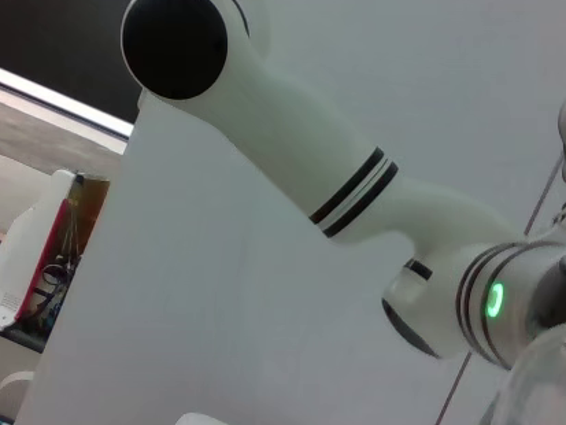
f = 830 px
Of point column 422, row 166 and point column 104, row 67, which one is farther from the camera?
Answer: point column 104, row 67
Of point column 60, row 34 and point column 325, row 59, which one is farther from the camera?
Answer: point column 60, row 34
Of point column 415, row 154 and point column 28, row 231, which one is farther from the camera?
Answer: point column 28, row 231
